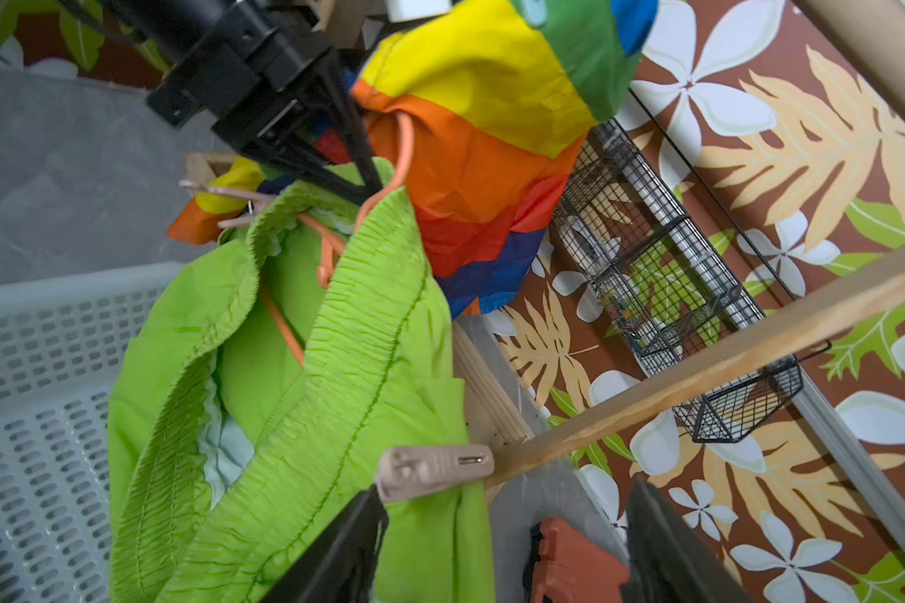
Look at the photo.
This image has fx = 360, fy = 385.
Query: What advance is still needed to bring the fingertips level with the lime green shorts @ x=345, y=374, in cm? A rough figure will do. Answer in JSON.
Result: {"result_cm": 10}
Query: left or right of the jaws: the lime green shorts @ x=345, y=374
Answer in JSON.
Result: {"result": "left"}
